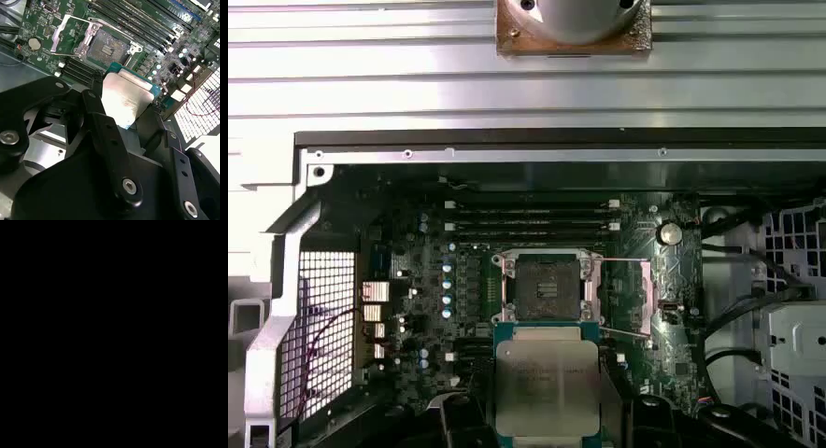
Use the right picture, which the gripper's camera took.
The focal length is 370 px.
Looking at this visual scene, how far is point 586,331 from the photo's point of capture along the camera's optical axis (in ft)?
0.53

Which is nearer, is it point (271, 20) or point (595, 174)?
point (595, 174)

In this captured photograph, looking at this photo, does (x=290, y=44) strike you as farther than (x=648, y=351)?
Yes

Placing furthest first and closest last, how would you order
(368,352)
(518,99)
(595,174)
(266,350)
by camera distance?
(518,99) > (368,352) > (595,174) > (266,350)

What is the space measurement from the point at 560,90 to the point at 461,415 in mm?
334

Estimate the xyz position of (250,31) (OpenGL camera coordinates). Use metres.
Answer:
(-0.283, 0.203, -0.378)

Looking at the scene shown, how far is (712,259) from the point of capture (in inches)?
13.99

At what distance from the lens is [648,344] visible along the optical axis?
337 mm

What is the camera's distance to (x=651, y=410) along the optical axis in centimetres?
10.4

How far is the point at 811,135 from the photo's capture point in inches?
7.73

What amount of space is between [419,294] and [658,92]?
30.4 cm

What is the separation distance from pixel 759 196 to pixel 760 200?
0.02 metres

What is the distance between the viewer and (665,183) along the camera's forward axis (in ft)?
1.04

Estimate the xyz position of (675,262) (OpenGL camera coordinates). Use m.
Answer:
(0.139, -0.032, -0.341)

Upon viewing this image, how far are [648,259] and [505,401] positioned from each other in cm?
23.1

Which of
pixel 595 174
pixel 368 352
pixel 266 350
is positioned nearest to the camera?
pixel 266 350

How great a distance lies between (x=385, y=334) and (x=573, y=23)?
1.101ft

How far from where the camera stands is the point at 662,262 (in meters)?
0.34

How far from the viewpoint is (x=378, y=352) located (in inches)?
12.83

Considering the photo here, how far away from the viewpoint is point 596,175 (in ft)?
0.95

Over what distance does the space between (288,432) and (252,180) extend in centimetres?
14.3

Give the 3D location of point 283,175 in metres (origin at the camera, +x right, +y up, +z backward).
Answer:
(-0.132, 0.028, -0.200)
